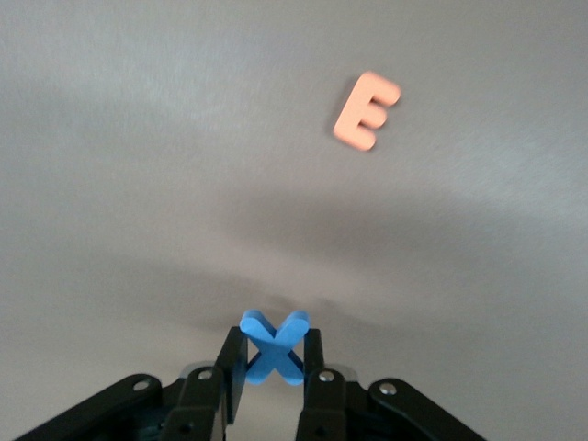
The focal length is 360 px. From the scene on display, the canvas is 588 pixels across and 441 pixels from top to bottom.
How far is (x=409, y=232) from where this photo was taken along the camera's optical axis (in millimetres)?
183

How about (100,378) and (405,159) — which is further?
(100,378)

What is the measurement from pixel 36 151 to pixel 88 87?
1.67 inches

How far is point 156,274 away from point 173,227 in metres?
0.03

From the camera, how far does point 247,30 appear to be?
16.6cm

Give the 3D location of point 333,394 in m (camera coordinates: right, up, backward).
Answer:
(0.011, -0.052, -0.109)

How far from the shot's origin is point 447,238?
184 mm

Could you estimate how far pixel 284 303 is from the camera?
0.627 ft

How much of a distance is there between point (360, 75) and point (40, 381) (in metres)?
0.24

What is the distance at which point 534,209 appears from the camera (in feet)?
0.59

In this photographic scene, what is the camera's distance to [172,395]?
0.384 feet

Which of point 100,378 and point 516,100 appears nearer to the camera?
point 516,100

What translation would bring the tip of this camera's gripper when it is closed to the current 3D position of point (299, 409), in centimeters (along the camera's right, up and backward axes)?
(1.2, -4.4, -3.9)

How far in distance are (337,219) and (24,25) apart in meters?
0.17

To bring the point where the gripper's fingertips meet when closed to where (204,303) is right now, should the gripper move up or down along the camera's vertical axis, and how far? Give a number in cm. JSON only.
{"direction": "up", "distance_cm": 2.0}

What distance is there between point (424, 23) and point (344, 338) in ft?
0.53

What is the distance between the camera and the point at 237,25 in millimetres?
165

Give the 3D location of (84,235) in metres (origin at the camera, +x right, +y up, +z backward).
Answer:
(-0.111, -0.006, -0.185)

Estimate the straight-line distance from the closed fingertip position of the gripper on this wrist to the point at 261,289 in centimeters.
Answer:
3.8

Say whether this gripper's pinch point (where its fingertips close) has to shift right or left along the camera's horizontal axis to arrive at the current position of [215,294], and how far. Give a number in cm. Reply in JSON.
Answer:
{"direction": "left", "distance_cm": 3.3}

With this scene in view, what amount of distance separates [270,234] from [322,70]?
0.276 ft

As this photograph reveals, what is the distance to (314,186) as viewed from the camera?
179 millimetres

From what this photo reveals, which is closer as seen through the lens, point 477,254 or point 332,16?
point 332,16

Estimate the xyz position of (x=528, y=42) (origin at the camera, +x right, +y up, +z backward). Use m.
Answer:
(0.109, 0.085, -0.166)

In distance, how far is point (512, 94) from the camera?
0.558 feet
